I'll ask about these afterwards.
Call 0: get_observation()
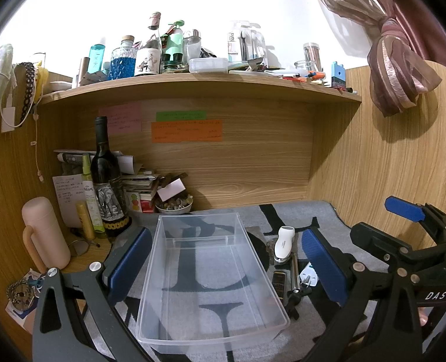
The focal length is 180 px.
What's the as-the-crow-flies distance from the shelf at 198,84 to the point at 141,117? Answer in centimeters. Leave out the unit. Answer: 24.8
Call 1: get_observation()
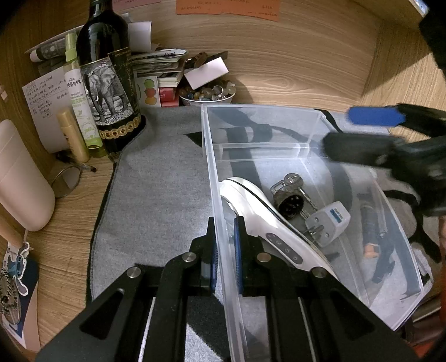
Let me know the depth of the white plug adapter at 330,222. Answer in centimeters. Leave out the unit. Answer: 14.3
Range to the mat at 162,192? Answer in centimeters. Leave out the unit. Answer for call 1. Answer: 20.2
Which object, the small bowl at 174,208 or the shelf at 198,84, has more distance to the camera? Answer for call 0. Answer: small bowl
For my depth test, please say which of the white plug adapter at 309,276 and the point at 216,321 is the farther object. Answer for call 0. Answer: white plug adapter at 309,276
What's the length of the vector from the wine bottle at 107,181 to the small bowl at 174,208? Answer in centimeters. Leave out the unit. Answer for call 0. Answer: 19.0
